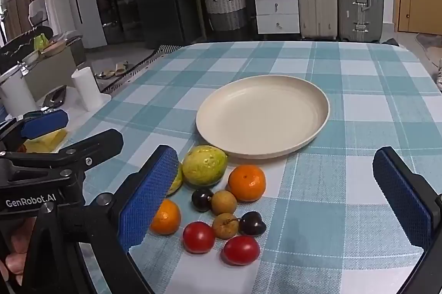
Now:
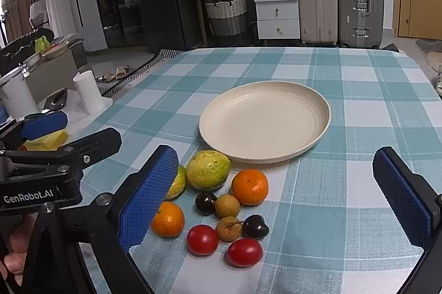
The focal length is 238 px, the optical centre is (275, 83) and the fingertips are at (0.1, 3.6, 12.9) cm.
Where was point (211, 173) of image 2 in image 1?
[207, 169]
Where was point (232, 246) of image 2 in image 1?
[229, 243]
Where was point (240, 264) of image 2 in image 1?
[237, 262]
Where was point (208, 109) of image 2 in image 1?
[205, 103]
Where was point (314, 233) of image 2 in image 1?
[313, 230]
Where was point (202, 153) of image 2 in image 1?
[198, 149]
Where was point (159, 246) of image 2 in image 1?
[156, 244]
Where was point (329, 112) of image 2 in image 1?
[328, 107]
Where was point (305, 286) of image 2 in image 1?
[303, 284]
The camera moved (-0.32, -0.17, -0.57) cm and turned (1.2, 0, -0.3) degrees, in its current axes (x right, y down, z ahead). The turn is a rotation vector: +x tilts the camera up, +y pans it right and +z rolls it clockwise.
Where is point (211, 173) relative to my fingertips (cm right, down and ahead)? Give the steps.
Match in image 1: (207, 169)
Lens distortion: small
Corrected for the turn = (207, 169) rotated by (-1.2, 0, 0.3) degrees = (206, 174)
Parallax in x = 206 - 211 = -5 px, too small to triangulate
Estimated depth: about 23.7 cm
Right of the camera: about -7.0 cm
Down from the camera: about 9.7 cm
From the fingertips = (right, down, depth) - fingertips = (-7.0, 9.7, 23.7) - (0.1, 3.6, 12.9) = (-7.1, 6.1, 10.8) cm
Between the fingers? no
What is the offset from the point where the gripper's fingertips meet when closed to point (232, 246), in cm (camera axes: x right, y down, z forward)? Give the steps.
Match in image 1: (229, 243)
Lens distortion: too large to triangulate
Estimated depth: about 17.0 cm
Right of the camera: about -3.8 cm
Down from the camera: about 14.3 cm
From the fingertips = (right, down, depth) - fingertips = (-3.8, 14.3, 17.0) - (0.1, 3.6, 12.9) = (-3.9, 10.7, 4.1) cm
Between the fingers? no
